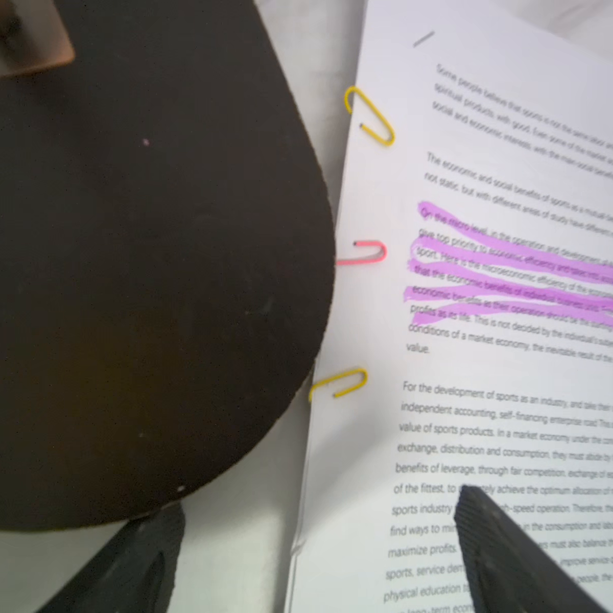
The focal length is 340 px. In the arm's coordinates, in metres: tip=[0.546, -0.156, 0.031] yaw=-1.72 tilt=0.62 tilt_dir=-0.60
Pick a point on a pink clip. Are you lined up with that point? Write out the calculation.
Pink clip: pixel (379, 256)
Spot straight below the gripper: (300, 486)
Offset right in the image ≈ 0.028 m
Offset up in the image ≈ 0.069 m
Image right, in the arm's axes = (cos(yaw), sin(yaw)) = (cos(-1.72), sin(-1.72)) = (-0.149, -0.989)
Image up, in the arm's axes = (-sin(yaw), cos(yaw)) = (0.989, -0.149)
Move = offset right × image right + offset up × image up = 0.028 × (-0.149, -0.989) + 0.069 × (0.989, -0.149) = (0.064, -0.038) m
New position = tip + move = (0.546, -0.156) + (0.064, -0.038) = (0.610, -0.194) m
Length of the move = √(0.064² + (-0.038)²) = 0.074 m
Lined up (within 0.02 m)? 0.074 ≥ 0.02, so no
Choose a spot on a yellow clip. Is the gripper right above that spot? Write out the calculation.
Yellow clip: pixel (352, 88)
Spot straight below the gripper: (300, 486)
Offset right in the image ≈ 0.017 m
Offset up in the image ≈ 0.122 m
Image right, in the arm's axes = (cos(yaw), sin(yaw)) = (cos(-1.72), sin(-1.72)) = (-0.149, -0.989)
Image up, in the arm's axes = (-sin(yaw), cos(yaw)) = (0.989, -0.149)
Move = offset right × image right + offset up × image up = 0.017 × (-0.149, -0.989) + 0.122 × (0.989, -0.149) = (0.118, -0.035) m
New position = tip + move = (0.546, -0.156) + (0.118, -0.035) = (0.664, -0.191) m
Length of the move = √(0.118² + (-0.035)²) = 0.123 m
Lined up (within 0.02 m)? 0.123 ≥ 0.02, so no
